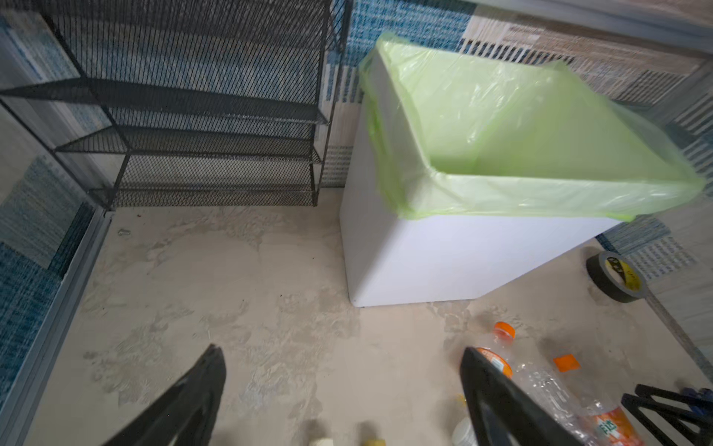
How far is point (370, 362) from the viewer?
395 millimetres

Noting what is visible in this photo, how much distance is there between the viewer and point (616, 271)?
60.2 cm

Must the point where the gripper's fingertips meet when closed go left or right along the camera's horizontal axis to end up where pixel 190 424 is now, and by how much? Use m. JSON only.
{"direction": "left", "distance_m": 0.045}

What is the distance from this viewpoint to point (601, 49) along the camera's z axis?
45.5 cm

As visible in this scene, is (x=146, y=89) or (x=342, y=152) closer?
(x=146, y=89)

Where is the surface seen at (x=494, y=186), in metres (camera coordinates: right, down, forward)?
(0.121, -0.022, 0.198)

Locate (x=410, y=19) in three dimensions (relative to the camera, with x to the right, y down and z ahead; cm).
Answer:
(10.2, -27.2, 37.0)

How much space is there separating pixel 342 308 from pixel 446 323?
0.635 ft

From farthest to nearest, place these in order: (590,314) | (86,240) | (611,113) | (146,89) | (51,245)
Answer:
(590,314), (86,240), (51,245), (146,89), (611,113)

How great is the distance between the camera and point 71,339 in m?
0.346

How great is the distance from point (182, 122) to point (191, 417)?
1.563 feet

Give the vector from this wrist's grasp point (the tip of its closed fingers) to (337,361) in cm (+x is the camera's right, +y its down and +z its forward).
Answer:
(-0.8, 16.1, 29.3)

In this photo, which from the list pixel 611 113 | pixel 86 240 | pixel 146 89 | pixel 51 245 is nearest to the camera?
pixel 611 113

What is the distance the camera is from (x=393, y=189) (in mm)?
236

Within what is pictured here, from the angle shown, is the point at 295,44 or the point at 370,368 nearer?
the point at 295,44

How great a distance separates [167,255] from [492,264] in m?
0.515

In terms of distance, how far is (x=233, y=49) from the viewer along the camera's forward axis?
0.366 metres

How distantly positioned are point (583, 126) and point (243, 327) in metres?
0.540

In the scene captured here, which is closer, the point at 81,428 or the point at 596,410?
the point at 81,428

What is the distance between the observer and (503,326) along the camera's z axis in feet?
1.391

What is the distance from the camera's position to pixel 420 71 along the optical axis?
333 mm

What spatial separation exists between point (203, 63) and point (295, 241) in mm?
308

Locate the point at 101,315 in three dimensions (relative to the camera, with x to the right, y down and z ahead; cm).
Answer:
(-35.5, 13.8, 36.8)

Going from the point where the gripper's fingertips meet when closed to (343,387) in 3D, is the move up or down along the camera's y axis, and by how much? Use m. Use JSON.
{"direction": "down", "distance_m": 0.187}

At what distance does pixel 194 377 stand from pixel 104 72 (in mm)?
466

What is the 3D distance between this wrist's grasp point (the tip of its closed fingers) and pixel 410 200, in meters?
0.147

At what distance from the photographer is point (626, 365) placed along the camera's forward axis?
1.554 feet
